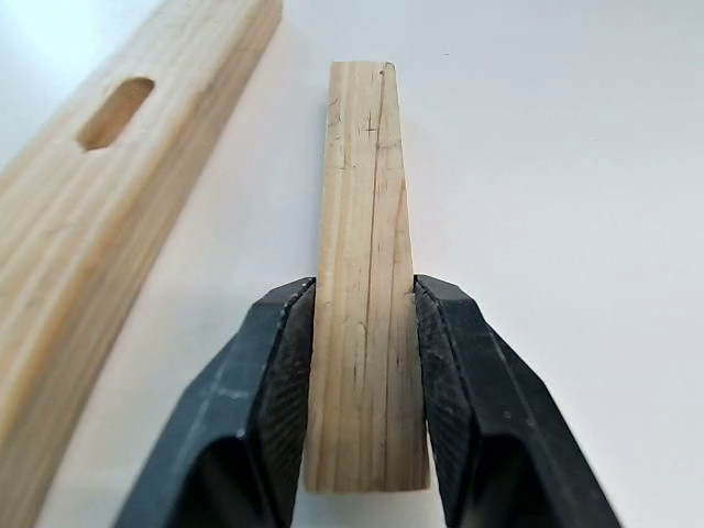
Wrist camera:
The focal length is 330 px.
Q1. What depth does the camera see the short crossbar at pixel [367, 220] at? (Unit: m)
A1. The short crossbar at pixel [367, 220] sits about 0.104 meters away.

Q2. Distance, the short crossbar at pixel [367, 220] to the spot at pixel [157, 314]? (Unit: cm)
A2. They're about 6.9 centimeters apart.

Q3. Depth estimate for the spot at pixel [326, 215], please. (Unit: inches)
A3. About 4.1 inches from the camera.

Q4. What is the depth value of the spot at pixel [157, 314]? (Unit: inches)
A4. Roughly 3.9 inches.

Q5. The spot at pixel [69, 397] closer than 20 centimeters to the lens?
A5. Yes.

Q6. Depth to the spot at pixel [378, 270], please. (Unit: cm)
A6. The depth is 9.7 centimeters.

